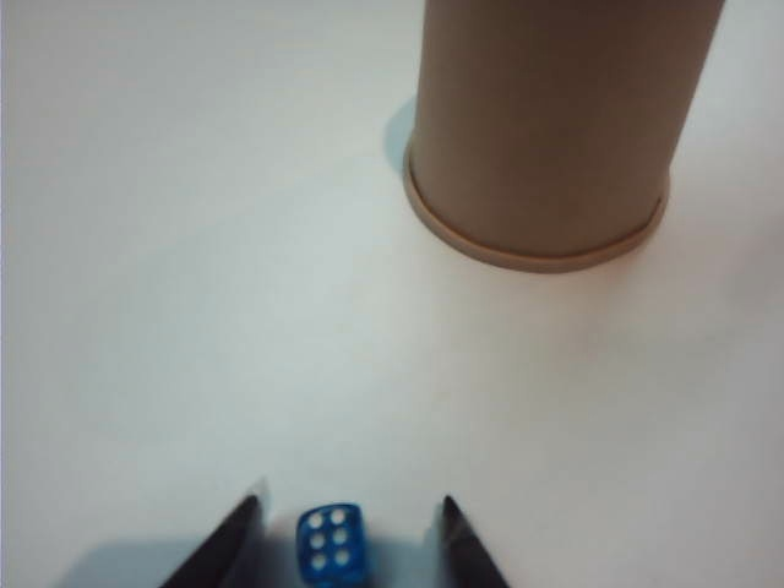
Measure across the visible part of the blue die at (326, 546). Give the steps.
Actual size ≈ 1.1 cm
Edge pixels: (297, 550), (363, 542)
Size in the image = √((363 - 297)² + (550 - 542)²) = 66 px
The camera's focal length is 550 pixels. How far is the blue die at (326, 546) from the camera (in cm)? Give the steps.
Depth = focal length × actual size / size in the image = 550 × 1.1 / 66 = 9.2 cm
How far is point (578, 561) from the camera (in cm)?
10.2
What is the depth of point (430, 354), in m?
0.126
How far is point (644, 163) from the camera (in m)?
0.122
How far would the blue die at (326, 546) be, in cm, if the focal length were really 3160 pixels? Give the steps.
Depth = focal length × actual size / size in the image = 3160 × 1.1 / 66 = 52.7 cm
